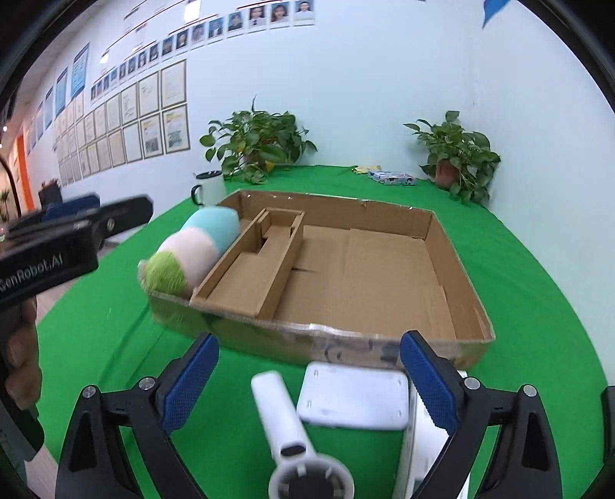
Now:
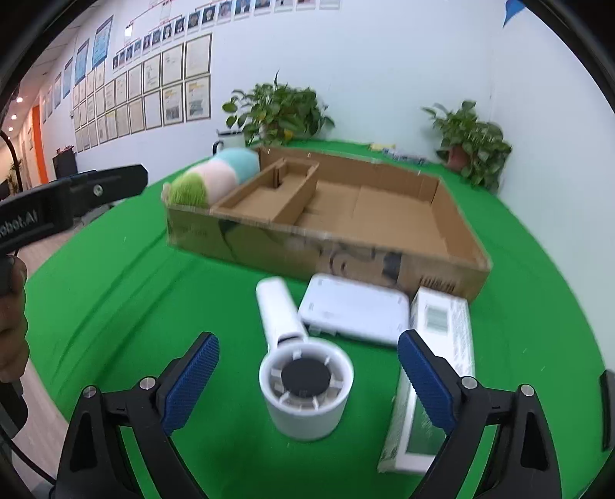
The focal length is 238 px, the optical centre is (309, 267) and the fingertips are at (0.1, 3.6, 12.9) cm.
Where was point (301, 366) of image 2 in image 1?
[306, 482]
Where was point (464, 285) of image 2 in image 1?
[465, 356]
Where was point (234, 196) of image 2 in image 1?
[215, 274]
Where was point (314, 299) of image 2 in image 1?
[311, 395]
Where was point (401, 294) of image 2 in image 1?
[400, 374]
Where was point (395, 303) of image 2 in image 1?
[394, 385]
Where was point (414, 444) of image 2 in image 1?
out of view
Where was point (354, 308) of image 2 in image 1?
[353, 399]
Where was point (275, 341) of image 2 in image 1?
[278, 450]
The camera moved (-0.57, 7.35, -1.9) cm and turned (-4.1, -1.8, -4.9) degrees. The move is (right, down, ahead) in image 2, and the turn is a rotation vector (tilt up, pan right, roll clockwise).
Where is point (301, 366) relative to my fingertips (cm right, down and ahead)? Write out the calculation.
Match in image 1: (306, 482)
Lens distortion: too large to triangulate
Depth ≈ 13.7 cm
Right of the camera ≈ -0.5 cm
Down from the camera ≈ 6.1 cm
Offset = (right, down, depth) − fingertips = (-0.5, 6.1, 13.7) − (0.1, 3.6, 12.9) = (-0.6, 2.5, 0.8) cm
Is that point where the fingertips would close? no
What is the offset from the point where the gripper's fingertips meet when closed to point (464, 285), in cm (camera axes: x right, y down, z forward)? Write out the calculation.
Match in image 1: (465, 356)
Lens distortion: too large to triangulate
Depth ≈ 21.5 cm
Right of the camera ≈ 16.5 cm
Down from the camera ≈ 1.9 cm
Offset = (right, down, depth) − fingertips = (16.5, 1.9, 21.5) − (0.1, 3.6, 12.9) = (16.4, -1.7, 8.6) cm
Is that point where the fingertips would close? no
